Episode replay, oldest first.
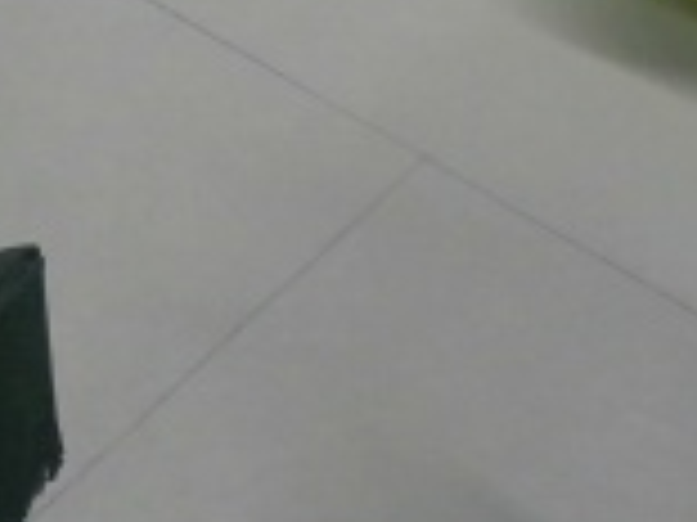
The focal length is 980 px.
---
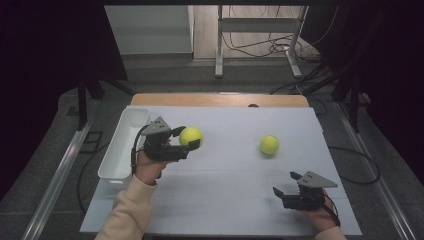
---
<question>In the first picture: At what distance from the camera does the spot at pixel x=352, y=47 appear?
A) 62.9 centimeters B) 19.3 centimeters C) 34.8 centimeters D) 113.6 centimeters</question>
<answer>B) 19.3 centimeters</answer>
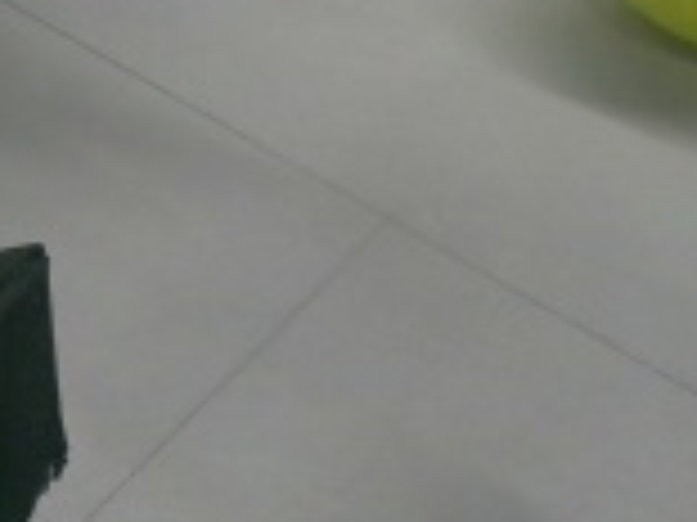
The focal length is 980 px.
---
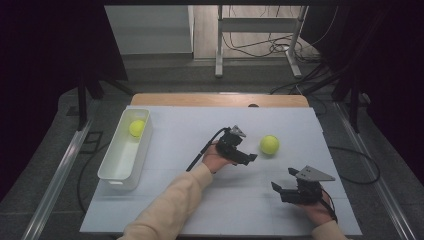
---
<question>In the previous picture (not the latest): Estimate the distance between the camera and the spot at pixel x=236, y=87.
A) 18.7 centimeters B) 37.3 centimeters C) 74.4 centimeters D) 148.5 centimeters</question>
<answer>A) 18.7 centimeters</answer>
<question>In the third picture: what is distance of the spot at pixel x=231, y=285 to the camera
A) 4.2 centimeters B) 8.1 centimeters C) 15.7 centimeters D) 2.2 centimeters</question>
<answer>C) 15.7 centimeters</answer>
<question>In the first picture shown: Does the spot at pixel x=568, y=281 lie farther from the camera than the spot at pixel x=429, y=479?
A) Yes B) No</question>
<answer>A) Yes</answer>
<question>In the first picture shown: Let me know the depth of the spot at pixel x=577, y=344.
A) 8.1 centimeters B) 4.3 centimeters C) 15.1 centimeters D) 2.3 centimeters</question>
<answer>C) 15.1 centimeters</answer>
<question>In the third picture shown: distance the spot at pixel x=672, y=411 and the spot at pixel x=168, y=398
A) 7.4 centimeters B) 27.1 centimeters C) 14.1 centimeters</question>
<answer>A) 7.4 centimeters</answer>
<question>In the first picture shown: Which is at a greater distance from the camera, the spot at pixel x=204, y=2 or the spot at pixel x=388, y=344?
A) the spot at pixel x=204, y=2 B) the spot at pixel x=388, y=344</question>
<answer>A) the spot at pixel x=204, y=2</answer>
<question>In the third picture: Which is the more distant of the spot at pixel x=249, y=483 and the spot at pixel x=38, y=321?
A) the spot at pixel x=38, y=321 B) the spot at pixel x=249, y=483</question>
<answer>B) the spot at pixel x=249, y=483</answer>
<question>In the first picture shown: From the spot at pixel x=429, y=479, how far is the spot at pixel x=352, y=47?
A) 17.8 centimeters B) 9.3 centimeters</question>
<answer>B) 9.3 centimeters</answer>
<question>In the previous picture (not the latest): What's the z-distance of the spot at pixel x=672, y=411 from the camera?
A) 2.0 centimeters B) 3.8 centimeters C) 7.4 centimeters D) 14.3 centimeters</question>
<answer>D) 14.3 centimeters</answer>
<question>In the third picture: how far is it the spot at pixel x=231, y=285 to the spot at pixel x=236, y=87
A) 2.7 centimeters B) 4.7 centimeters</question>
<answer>B) 4.7 centimeters</answer>
